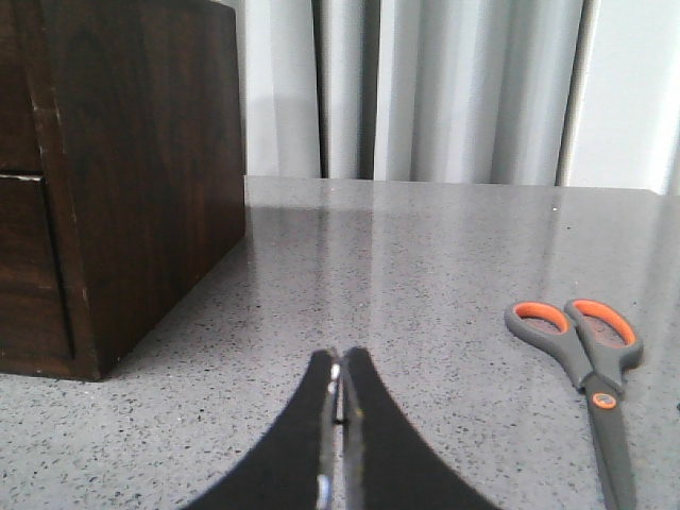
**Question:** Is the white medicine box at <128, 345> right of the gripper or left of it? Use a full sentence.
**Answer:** I don't see the white medicine box anywhere in the frame.

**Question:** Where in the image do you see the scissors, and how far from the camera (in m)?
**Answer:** <592, 367>, 0.298 m

